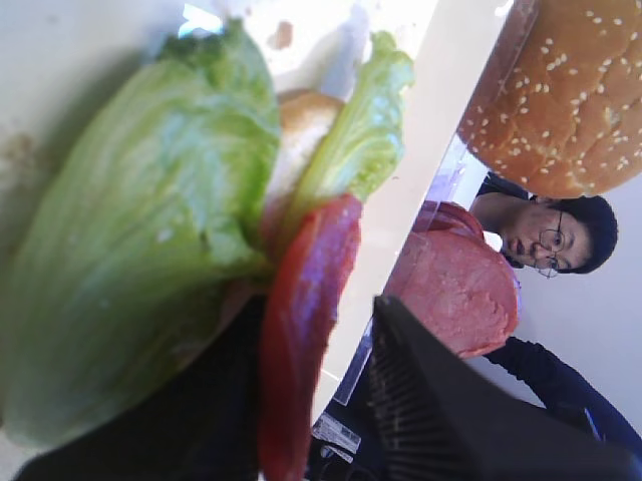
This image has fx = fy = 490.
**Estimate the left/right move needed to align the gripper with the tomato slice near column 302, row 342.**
0.2 inches to the left

